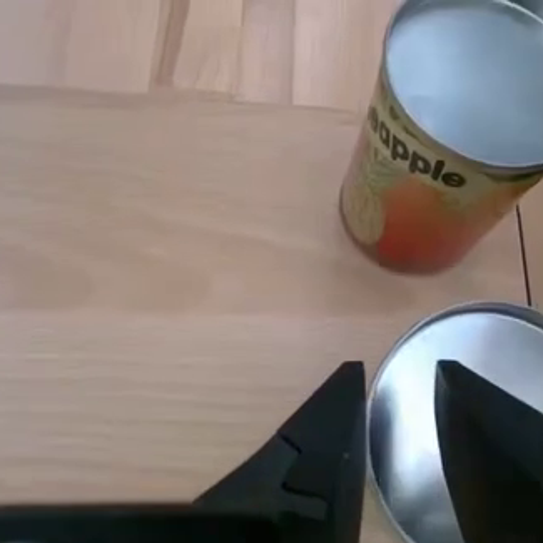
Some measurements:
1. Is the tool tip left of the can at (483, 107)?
yes
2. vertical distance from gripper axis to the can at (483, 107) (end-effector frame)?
That's 5.2 cm up, gripper frame.
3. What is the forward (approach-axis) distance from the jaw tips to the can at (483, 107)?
Roughly 7.7 cm.
